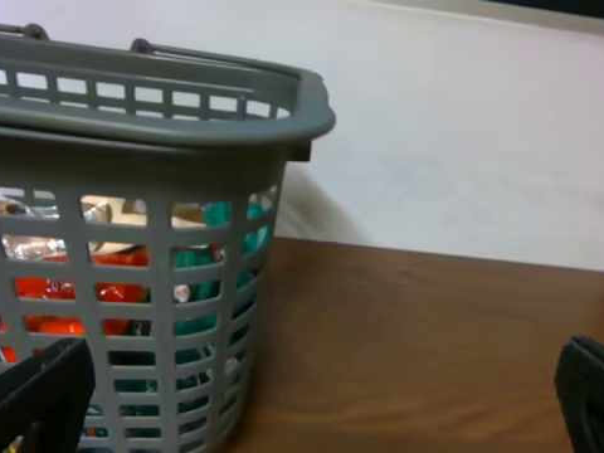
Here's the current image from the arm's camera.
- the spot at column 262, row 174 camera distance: 19.0 cm
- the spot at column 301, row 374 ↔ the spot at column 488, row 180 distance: 41.6 cm
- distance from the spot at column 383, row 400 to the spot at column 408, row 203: 33.6 cm
